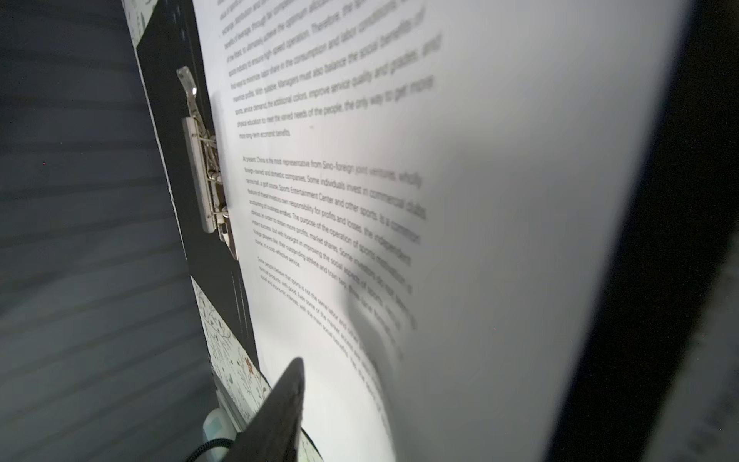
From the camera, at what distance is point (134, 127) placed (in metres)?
0.428

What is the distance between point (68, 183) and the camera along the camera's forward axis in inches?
15.03

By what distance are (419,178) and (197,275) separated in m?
0.400

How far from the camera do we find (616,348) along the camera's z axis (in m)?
0.051

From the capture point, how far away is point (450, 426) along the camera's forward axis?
0.210 feet

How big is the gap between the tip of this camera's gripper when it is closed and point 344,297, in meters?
0.030

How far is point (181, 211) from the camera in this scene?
364 millimetres

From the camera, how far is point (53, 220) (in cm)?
37.4

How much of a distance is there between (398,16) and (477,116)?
0.033 metres

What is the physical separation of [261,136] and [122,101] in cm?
45.0

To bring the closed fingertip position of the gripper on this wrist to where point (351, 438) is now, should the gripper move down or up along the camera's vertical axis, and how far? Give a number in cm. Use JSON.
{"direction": "down", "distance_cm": 5.8}

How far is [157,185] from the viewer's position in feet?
1.488

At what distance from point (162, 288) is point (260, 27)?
50.7 cm

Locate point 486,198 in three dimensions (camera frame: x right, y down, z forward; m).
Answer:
(0.032, -0.006, 0.063)

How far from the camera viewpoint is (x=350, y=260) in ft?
0.349

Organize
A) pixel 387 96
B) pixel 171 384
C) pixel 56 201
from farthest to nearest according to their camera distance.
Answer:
pixel 171 384, pixel 56 201, pixel 387 96

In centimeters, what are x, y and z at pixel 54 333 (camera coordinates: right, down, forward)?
(-44.9, 15.2, 38.3)

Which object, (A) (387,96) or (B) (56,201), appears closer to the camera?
(A) (387,96)

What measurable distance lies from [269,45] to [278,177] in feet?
0.180

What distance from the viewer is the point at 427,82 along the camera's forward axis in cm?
6.6

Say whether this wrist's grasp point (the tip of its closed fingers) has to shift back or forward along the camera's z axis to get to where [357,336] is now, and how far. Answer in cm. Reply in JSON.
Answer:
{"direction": "forward", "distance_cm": 2.1}

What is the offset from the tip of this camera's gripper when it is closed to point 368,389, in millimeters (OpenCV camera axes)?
(7, 20, 24)

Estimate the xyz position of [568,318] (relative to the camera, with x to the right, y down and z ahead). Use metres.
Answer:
(0.046, 0.019, 0.056)

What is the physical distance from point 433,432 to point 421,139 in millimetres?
77

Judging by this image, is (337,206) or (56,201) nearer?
(337,206)

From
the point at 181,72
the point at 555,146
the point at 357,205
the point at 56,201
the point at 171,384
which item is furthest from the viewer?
the point at 171,384

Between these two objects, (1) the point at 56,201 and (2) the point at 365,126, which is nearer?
(2) the point at 365,126
